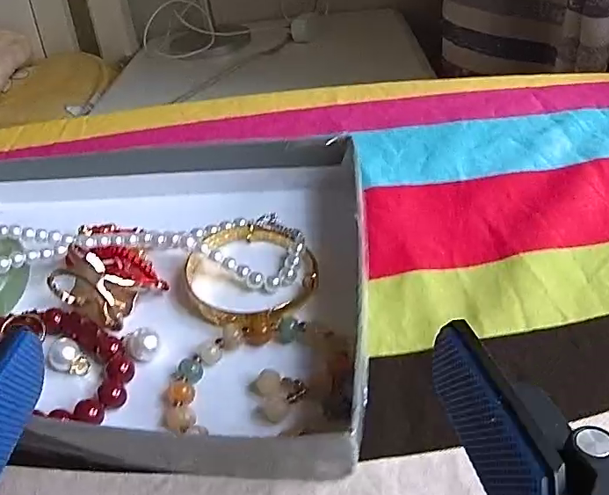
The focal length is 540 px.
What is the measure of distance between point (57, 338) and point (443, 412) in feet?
0.536

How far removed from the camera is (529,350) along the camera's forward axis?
20.1 cm

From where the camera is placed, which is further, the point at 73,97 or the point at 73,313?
the point at 73,97

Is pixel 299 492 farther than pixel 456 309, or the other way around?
pixel 456 309

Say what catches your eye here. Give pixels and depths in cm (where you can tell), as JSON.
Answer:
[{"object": "gold bangle", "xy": [249, 299]}, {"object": "red bead bracelet", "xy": [104, 346]}, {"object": "white floor", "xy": [177, 197], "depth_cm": 29.8}, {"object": "striped cloth", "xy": [587, 241], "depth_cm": 24.3}, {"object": "pearl necklace", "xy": [94, 239]}]

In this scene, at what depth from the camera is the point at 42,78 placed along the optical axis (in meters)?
0.890

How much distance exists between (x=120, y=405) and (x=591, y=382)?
0.180m

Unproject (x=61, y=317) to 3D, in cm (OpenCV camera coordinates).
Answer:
(-10.6, 3.3, 22.2)

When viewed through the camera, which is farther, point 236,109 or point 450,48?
point 450,48

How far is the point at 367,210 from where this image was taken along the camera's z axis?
0.907 ft

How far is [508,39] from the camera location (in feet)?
2.206

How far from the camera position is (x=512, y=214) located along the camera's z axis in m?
0.264

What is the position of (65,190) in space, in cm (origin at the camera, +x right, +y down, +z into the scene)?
(-14.3, -3.3, 30.3)

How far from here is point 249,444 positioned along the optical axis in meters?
0.152

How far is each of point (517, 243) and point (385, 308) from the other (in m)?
0.076

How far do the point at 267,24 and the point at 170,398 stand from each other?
35.83 inches

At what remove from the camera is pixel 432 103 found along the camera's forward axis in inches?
14.27

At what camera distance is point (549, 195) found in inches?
10.68
